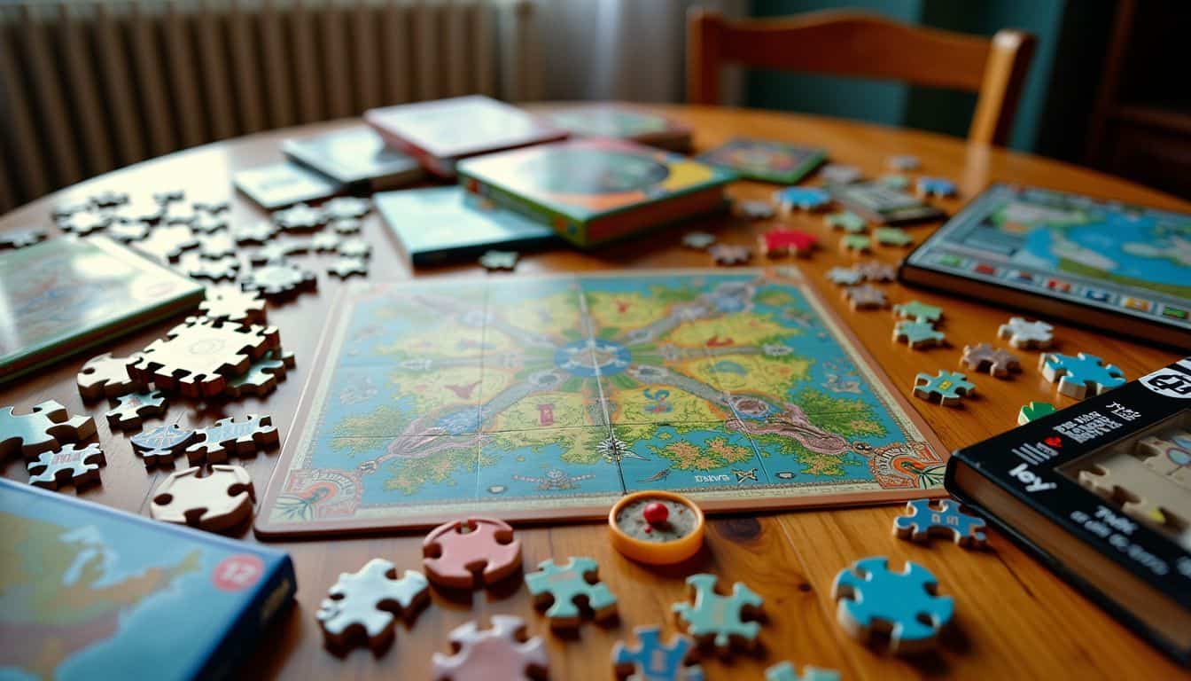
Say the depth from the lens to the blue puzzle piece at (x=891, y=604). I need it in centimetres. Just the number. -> 64.4
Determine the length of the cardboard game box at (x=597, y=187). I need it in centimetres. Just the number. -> 25.4
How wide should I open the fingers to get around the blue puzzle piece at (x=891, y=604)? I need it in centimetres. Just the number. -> 6.9
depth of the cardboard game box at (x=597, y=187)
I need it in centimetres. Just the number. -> 109.6
